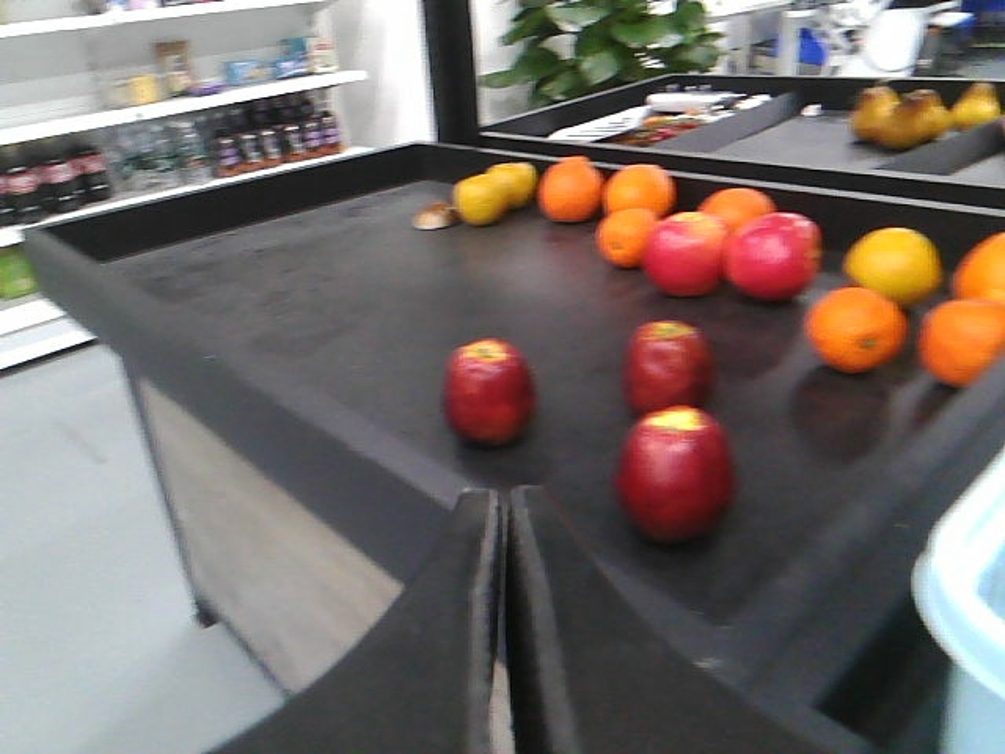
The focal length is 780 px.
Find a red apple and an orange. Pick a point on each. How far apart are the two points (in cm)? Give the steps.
Red apple: at (676, 472), depth: about 46.6 cm
Orange: at (856, 329), depth: about 65.4 cm
Difference across the image: about 21.4 cm
Depth difference = 65.4 - 46.6 = 18.8 cm
Total distance = sqrt(difference across the image^2 + depth difference^2) = sqrt(21.4^2 + 18.8^2) = 28.5 cm
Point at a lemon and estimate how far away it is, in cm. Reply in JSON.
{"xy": [895, 263], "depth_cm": 75.4}
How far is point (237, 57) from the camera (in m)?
3.18
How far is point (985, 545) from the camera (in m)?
0.26
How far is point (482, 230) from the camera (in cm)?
119.9
